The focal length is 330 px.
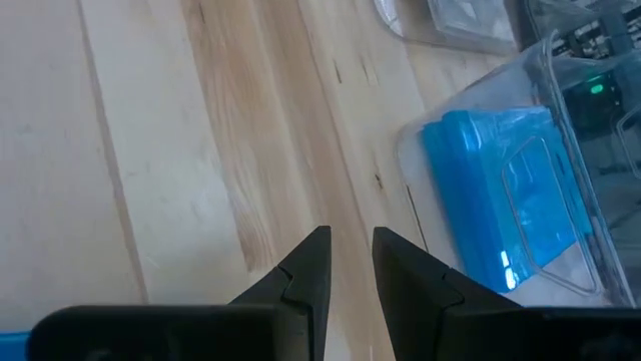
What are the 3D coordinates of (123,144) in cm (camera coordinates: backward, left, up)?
(-14.3, 8.7, 1.7)

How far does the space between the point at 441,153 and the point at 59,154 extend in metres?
0.233

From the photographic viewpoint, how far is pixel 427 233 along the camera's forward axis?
0.774 ft

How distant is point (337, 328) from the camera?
0.586 ft

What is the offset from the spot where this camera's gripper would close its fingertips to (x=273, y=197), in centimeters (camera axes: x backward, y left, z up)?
(-6.7, 3.6, 1.1)

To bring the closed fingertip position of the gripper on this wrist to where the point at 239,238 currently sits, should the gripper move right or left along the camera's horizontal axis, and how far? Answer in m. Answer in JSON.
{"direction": "left", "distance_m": 0.051}

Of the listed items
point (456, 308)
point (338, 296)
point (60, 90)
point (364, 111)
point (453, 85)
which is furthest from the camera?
point (453, 85)

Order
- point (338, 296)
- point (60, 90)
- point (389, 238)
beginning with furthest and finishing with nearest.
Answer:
point (338, 296) > point (60, 90) > point (389, 238)

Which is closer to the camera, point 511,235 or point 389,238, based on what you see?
point 389,238

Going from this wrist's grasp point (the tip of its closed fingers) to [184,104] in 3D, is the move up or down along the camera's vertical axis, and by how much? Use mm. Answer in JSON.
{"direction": "up", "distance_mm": 57}

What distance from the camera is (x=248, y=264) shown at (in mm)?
161

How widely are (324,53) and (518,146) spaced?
7.88 inches

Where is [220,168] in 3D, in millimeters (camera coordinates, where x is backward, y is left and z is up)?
(-164, 50, 7)

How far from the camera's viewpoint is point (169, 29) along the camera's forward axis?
16.6cm

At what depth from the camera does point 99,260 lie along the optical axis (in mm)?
128

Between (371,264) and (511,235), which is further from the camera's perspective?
(511,235)

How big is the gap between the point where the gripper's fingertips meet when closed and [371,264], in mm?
100

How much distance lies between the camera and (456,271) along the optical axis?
74 millimetres

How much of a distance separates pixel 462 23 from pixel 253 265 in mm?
283

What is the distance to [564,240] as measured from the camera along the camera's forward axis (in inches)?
12.60

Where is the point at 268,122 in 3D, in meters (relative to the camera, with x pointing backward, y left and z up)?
(-0.185, 0.030, 0.034)

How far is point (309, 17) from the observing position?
22.2 cm

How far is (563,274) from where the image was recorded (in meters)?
0.334

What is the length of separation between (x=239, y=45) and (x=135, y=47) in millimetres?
54

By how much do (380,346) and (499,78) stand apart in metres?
0.174

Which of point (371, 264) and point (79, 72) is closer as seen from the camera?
point (79, 72)

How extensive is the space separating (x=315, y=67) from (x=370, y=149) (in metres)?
0.065
